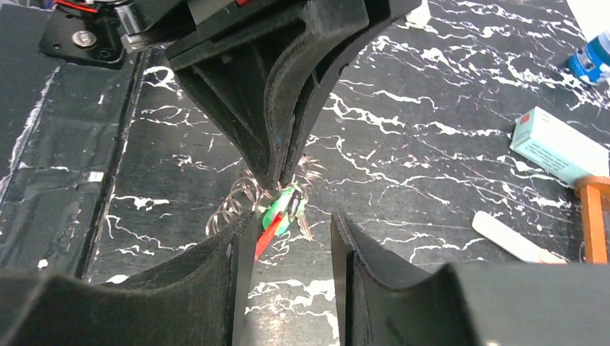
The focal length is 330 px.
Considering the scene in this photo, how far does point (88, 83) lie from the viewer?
312 mm

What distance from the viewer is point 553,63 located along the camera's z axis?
536 mm

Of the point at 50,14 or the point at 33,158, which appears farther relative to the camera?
the point at 50,14

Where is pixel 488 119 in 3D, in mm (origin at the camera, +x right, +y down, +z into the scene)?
(241, -71, 432)

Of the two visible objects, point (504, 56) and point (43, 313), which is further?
point (504, 56)

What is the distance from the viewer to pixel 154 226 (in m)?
0.27

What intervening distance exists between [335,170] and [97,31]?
0.27 m

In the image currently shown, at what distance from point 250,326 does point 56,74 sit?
0.930 feet

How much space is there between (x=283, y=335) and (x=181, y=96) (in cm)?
24.0

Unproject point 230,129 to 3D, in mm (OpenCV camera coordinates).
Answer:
(-38, -22, 171)

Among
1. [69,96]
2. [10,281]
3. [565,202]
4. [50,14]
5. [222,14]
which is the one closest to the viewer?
[10,281]

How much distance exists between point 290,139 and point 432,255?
23.1 cm

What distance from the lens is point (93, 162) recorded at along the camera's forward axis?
0.923ft

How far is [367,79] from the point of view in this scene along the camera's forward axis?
40.5 centimetres

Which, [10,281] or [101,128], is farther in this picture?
[101,128]

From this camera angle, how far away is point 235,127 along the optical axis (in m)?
0.17

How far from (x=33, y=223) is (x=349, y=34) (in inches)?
11.02

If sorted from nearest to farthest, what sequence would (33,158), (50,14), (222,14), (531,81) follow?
(222,14), (33,158), (50,14), (531,81)

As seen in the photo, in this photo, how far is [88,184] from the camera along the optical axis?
0.893 ft

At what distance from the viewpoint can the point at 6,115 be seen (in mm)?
277

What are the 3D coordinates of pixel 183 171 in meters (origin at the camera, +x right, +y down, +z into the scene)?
(-0.108, -0.002, 0.296)

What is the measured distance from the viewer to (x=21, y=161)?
267 mm

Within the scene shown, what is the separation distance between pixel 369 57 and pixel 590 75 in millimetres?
385
